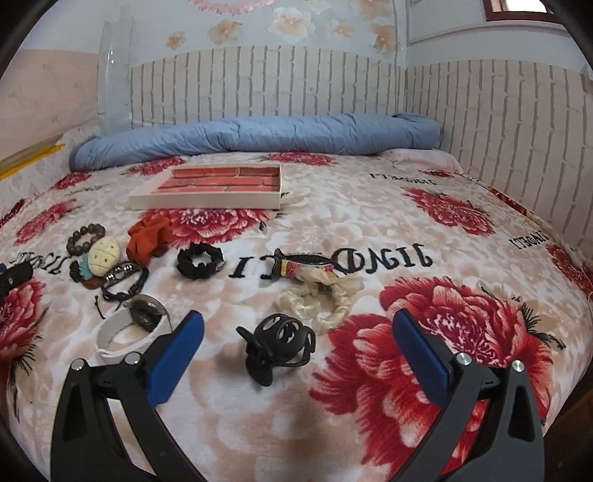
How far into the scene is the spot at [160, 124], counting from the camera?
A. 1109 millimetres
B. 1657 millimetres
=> A
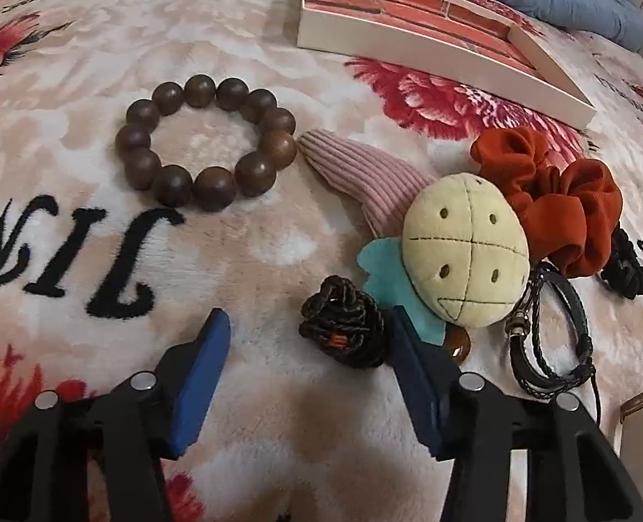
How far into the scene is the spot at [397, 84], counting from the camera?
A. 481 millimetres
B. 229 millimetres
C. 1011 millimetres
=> B
